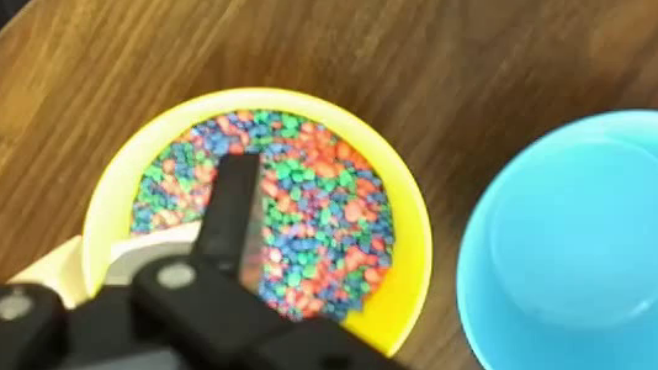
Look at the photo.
**Question:** If you measured straight from the yellow bowl at (410,248) to the blue bowl at (588,236) with a ruler, what would you get in meters? Roughly is fine.
**Answer:** roughly 0.12 meters

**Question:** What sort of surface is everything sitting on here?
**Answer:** Everything is sitting on a brown wood-grain surface.

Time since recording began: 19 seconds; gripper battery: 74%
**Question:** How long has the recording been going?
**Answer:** 19 seconds

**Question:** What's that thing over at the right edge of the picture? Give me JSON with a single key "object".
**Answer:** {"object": "a light blue bowl"}

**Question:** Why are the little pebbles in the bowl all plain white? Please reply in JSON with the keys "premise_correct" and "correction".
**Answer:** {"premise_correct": false, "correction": "The little pebbles are not plain white; they are a mix of colours, including red, green and blue."}

